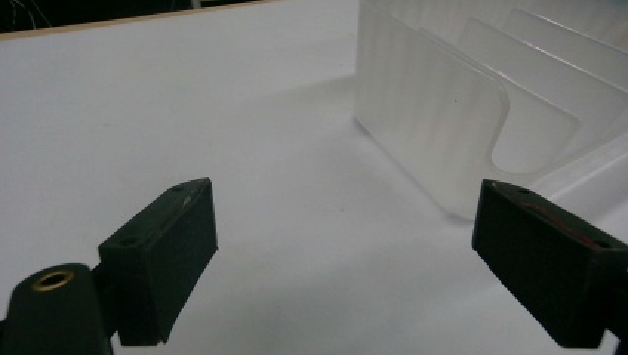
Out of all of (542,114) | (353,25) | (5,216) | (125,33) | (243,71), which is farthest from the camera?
(353,25)

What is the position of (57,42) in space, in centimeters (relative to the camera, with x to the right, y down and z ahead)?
(-25.2, -13.3, 31.3)

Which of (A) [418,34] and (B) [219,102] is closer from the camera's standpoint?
(A) [418,34]

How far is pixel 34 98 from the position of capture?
253mm

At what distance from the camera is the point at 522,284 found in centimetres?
8.0

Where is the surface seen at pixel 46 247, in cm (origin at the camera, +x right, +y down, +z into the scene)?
(-14.2, 3.7, 17.0)

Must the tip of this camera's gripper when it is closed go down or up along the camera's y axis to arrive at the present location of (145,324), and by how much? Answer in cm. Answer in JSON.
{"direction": "down", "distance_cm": 2.3}

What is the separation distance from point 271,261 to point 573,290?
0.438ft

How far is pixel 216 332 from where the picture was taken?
0.148 meters

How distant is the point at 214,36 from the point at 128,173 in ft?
0.655

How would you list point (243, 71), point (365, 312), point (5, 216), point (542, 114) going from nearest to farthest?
point (365, 312) → point (5, 216) → point (542, 114) → point (243, 71)

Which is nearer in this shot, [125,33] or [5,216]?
[5,216]

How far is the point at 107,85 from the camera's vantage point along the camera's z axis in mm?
271

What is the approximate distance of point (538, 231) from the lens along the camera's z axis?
0.240ft

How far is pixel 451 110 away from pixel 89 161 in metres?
0.225

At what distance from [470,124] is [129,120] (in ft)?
0.763

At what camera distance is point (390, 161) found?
228 millimetres

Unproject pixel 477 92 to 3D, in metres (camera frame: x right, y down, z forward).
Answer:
(0.073, -0.038, 0.144)

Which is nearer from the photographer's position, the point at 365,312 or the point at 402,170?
the point at 365,312

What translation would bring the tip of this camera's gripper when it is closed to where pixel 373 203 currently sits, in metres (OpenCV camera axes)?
(0.028, 0.009, 0.089)

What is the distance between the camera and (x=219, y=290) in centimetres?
16.1

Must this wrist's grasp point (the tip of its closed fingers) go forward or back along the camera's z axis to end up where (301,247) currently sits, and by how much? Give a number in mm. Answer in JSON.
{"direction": "forward", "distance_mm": 65}

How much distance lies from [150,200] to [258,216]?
0.067 meters

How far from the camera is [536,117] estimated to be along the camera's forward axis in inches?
9.18

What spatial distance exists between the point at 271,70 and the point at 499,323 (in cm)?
25.9

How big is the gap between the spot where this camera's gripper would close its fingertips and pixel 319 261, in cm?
7.2

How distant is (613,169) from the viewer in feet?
0.769
